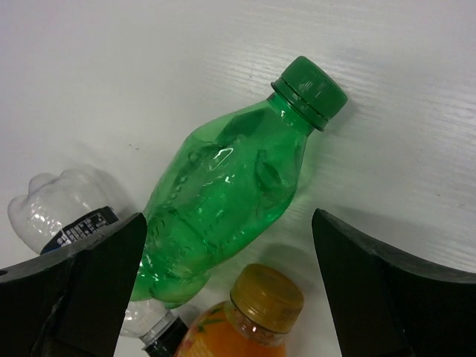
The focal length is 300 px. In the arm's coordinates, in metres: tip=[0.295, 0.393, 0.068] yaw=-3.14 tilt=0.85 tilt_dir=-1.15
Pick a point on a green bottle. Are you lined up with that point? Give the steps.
Green bottle: at (228, 182)
Spot straight below the gripper: (229, 218)
Gap right in the picture ≈ 0.006 m
Gap up in the picture ≈ 0.020 m
Picture right, in the arm's axes = (cos(yaw), sin(yaw)) = (cos(-3.14), sin(-3.14)) = (-1.000, -0.002)
Picture up, in the arm's axes = (-sin(yaw), cos(yaw)) = (0.002, -1.000)
Move = gap right × picture right + gap up × picture up = 0.006 × (-1.000, -0.002) + 0.020 × (0.002, -1.000) = (-0.006, -0.020) m
Goal = tip + move = (0.295, 0.393) + (-0.006, -0.020) = (0.289, 0.373) m
Length of the move = √((-0.006)² + (-0.020)²) = 0.021 m
Lined up (within 0.02 m)? 0.021 ≥ 0.02, so no
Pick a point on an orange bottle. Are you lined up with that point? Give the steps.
Orange bottle: at (248, 325)
Spot straight below the gripper: (229, 218)
Gap right in the picture ≈ 0.008 m
Gap up in the picture ≈ -0.059 m
Picture right, in the arm's axes = (cos(yaw), sin(yaw)) = (cos(-3.14), sin(-3.14)) = (-1.000, -0.002)
Picture up, in the arm's axes = (-sin(yaw), cos(yaw)) = (0.002, -1.000)
Move = gap right × picture right + gap up × picture up = 0.008 × (-1.000, -0.002) + (-0.059) × (0.002, -1.000) = (-0.008, 0.059) m
Goal = tip + move = (0.295, 0.393) + (-0.008, 0.059) = (0.287, 0.452) m
Length of the move = √((-0.008)² + 0.059²) = 0.060 m
Lined up (within 0.02 m)? 0.060 ≥ 0.02, so no
